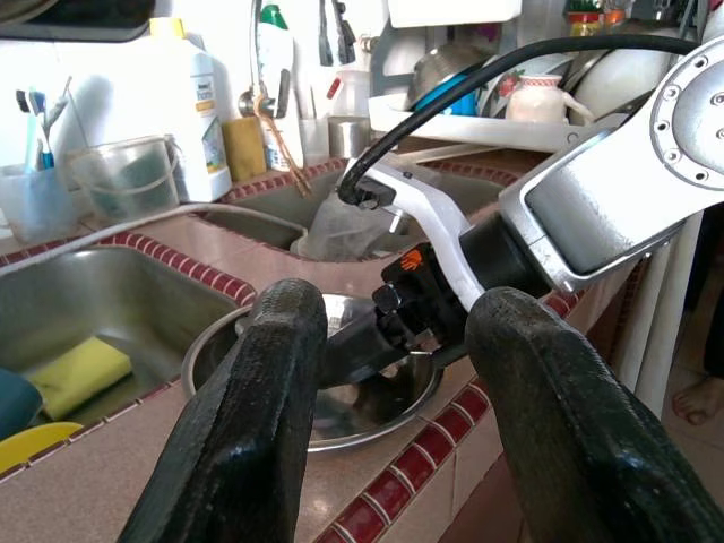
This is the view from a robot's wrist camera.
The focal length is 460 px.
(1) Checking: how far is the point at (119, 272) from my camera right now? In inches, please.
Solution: 21 inches.
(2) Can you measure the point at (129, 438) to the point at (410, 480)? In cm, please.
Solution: 15 centimetres.
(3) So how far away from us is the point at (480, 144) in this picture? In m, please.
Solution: 0.73 metres.
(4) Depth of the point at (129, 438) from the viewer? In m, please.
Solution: 0.24 metres.
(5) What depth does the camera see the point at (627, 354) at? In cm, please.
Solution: 75 centimetres.
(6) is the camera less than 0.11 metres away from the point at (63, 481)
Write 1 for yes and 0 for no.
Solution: 0
